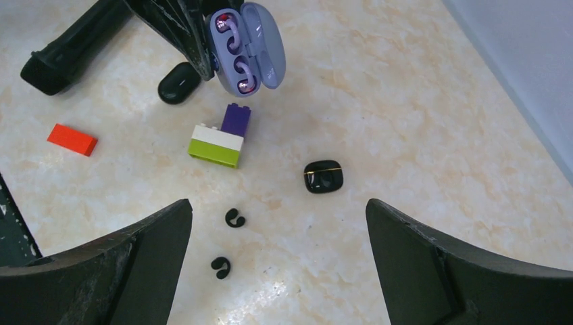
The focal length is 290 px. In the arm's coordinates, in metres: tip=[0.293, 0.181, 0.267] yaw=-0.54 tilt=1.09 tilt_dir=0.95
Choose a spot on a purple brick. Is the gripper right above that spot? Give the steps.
Purple brick: pixel (235, 121)
Going straight down, the gripper lands at: (254, 219)
Gap right in the picture ≈ -0.029 m
Gap up in the picture ≈ 0.125 m
Picture right, in the arm's axes = (cos(yaw), sin(yaw)) = (cos(-0.54), sin(-0.54)) = (0.858, -0.514)
Picture up, in the arm's axes = (-sin(yaw), cos(yaw)) = (0.514, 0.858)
Move = gap right × picture right + gap up × picture up = -0.029 × (0.858, -0.514) + 0.125 × (0.514, 0.858) = (0.039, 0.122) m
Goal = tip + move = (0.293, 0.181) + (0.039, 0.122) = (0.332, 0.303) m
Distance to move = √(0.039² + 0.122²) = 0.128 m
Lined up (within 0.02 m)? 0.128 ≥ 0.02, so no
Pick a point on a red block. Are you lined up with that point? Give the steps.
Red block: pixel (68, 138)
Going straight down, the gripper lands at: (254, 219)
Gap right in the picture ≈ -0.240 m
Gap up in the picture ≈ 0.100 m
Picture right, in the arm's axes = (cos(yaw), sin(yaw)) = (cos(-0.54), sin(-0.54)) = (0.858, -0.514)
Picture up, in the arm's axes = (-sin(yaw), cos(yaw)) = (0.514, 0.858)
Move = gap right × picture right + gap up × picture up = -0.240 × (0.858, -0.514) + 0.100 × (0.514, 0.858) = (-0.155, 0.209) m
Goal = tip + move = (0.293, 0.181) + (-0.155, 0.209) = (0.138, 0.390) m
Distance to move = √((-0.155)² + 0.209²) = 0.260 m
Lined up (within 0.02 m)? 0.260 ≥ 0.02, so no
